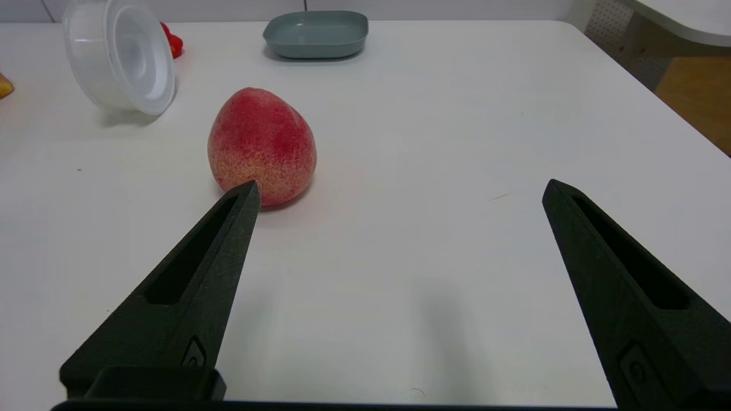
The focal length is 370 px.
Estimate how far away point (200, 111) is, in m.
0.373
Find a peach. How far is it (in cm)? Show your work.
Location: (262, 145)
Edges: (212, 128), (315, 168)
Span in the image = sqrt((315 - 212)^2 + (168 - 128)^2) = 110 px
Real span ≈ 6.9 cm
Depth = focal length * real span / span in the image = 370 * 6.9 / 110 = 23.2 cm
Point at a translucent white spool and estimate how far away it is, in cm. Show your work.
Location: (119, 54)
Edges: (67, 58), (173, 58)
Span in the image = 173 - 67 = 106 px
Real span ≈ 9.8 cm
Depth = focal length * real span / span in the image = 370 * 9.8 / 106 = 34.2 cm
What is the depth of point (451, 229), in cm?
25.0
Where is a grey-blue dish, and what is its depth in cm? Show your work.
Location: (316, 34)
Edges: (263, 34), (366, 34)
Span in the image = 366 - 263 = 103 px
Real span ≈ 13.7 cm
Depth = focal length * real span / span in the image = 370 * 13.7 / 103 = 49.2 cm
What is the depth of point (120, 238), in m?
0.247
